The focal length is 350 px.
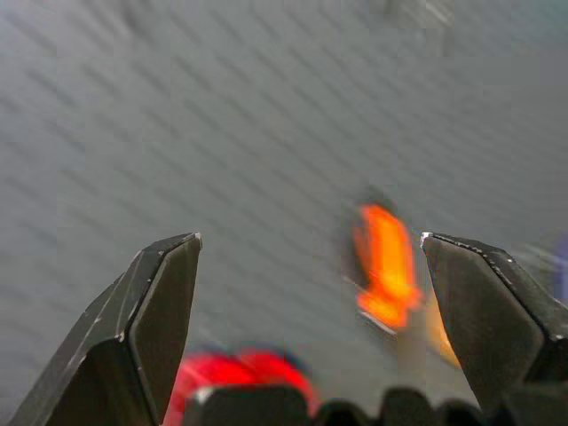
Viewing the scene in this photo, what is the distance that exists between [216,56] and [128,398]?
0.693 ft

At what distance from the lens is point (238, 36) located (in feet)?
0.743

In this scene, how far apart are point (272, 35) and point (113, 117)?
11.6 centimetres

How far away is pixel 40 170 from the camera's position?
0.202m

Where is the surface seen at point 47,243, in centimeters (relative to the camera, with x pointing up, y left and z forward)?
(-1.8, 14.4, 21.1)

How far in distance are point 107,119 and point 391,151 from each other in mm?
217

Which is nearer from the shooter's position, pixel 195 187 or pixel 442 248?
pixel 442 248

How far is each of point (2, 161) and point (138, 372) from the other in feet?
0.633

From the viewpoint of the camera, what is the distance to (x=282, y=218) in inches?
10.54

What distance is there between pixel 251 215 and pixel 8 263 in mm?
152

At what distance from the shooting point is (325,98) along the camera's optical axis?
0.262 meters

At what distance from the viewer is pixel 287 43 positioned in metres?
0.240

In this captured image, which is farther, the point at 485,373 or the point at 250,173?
the point at 250,173

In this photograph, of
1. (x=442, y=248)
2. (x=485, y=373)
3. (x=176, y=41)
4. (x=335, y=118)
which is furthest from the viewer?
(x=335, y=118)

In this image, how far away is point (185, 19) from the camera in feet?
0.694

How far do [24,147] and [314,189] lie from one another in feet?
0.619

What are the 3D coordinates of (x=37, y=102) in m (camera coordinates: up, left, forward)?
(0.063, 0.138, 0.193)

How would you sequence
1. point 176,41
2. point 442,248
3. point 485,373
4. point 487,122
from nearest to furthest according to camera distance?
point 485,373, point 442,248, point 176,41, point 487,122

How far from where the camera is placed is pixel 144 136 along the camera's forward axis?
0.219 metres

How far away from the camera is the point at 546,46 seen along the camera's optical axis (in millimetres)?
348

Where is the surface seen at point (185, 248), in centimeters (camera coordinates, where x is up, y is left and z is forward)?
(-0.9, 2.7, 9.5)

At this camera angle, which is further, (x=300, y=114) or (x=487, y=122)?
(x=487, y=122)

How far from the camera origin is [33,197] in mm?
203
